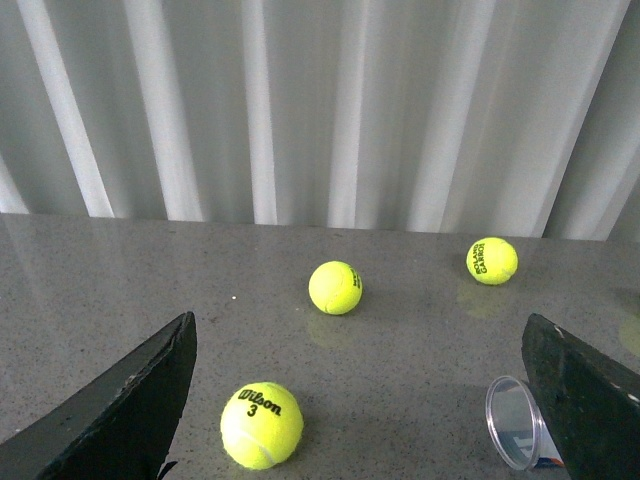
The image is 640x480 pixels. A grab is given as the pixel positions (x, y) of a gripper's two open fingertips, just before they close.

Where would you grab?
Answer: [[462, 261], [520, 263]]

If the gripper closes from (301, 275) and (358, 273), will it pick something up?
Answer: No

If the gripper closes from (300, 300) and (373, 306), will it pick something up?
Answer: No

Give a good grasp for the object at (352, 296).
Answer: [[300, 288], [369, 289]]

